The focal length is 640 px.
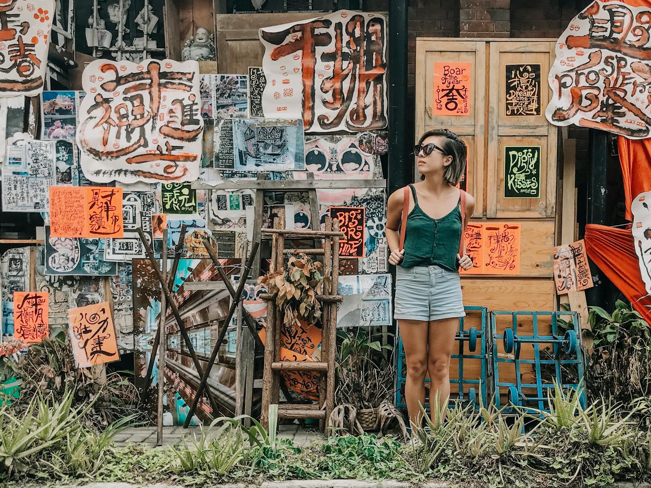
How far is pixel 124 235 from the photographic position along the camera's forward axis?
5727mm

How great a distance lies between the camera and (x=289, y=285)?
482 cm

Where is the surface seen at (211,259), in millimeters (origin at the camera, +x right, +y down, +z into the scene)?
(-985, 135, 5548)

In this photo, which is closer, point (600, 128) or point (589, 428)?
point (589, 428)

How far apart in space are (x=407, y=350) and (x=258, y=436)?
1.15m

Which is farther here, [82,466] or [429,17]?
[429,17]

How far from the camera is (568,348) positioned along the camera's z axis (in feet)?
16.5

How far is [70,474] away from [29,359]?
6.64 ft

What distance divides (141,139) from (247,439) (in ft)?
9.41

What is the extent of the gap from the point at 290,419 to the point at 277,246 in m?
1.47

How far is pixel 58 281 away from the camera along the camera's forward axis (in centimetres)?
579

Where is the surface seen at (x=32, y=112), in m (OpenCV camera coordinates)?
(-2.59, -1.16, 5.72)

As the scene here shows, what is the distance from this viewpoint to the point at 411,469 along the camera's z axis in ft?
11.9

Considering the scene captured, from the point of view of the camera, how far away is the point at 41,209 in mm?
5729

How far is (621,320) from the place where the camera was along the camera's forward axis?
5275 millimetres

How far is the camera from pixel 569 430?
374 centimetres

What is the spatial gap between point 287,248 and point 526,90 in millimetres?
2434

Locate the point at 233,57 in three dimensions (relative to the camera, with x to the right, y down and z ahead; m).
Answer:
(-0.83, -1.67, 5.77)

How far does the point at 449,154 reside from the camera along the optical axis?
431 cm

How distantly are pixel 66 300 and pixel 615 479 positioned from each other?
4612 mm
